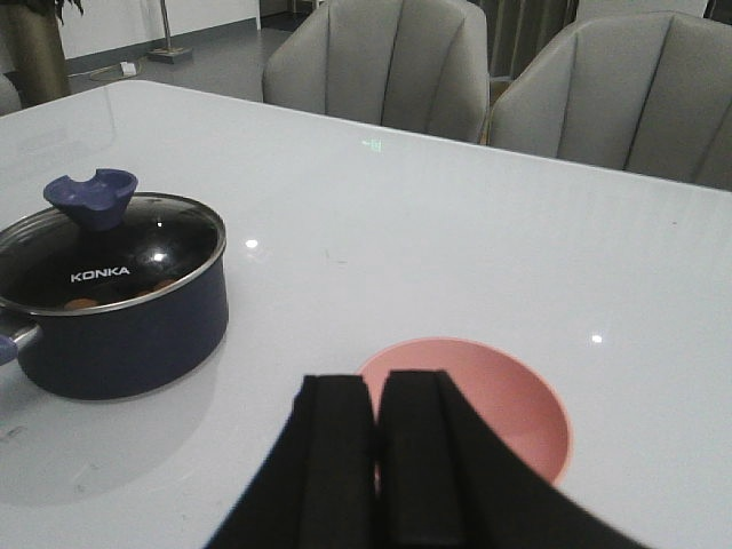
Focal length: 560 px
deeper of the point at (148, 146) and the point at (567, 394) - the point at (148, 146)
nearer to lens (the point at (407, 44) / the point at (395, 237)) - the point at (395, 237)
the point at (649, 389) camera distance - 44cm
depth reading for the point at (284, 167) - 78cm
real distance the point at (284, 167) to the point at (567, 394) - 49cm
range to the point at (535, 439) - 35cm
